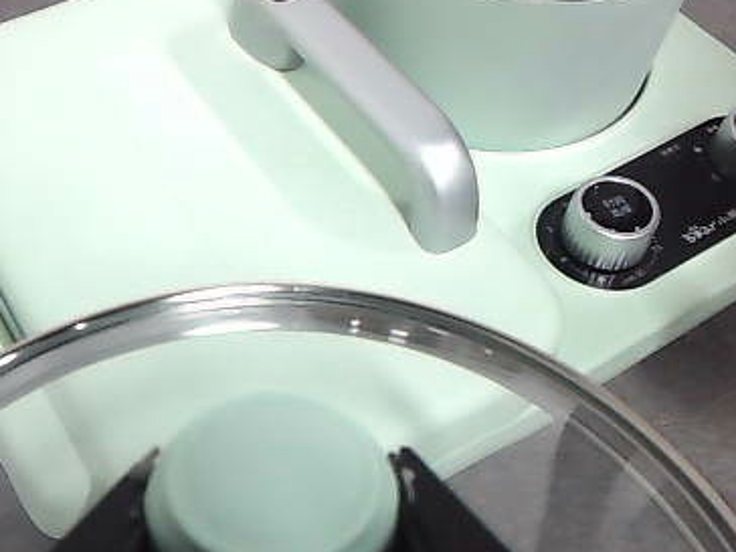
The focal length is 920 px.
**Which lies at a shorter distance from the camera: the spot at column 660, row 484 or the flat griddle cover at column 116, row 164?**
The spot at column 660, row 484.

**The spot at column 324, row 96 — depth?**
37.2 centimeters.

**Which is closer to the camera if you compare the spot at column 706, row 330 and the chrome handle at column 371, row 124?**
The chrome handle at column 371, row 124.

